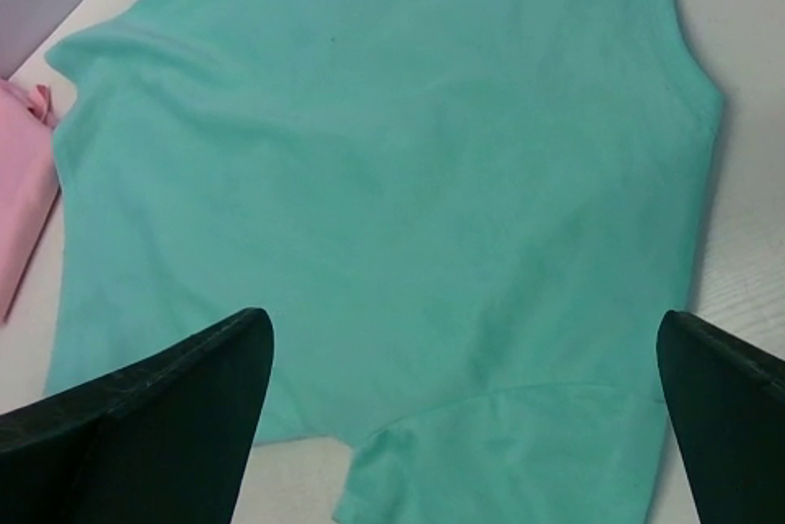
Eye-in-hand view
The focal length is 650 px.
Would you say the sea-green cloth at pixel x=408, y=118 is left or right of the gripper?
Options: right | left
left
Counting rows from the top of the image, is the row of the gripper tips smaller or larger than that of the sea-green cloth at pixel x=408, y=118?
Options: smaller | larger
larger
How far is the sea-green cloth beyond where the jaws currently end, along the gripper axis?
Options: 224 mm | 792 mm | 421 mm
224 mm
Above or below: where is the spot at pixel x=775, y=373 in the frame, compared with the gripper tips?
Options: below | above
below
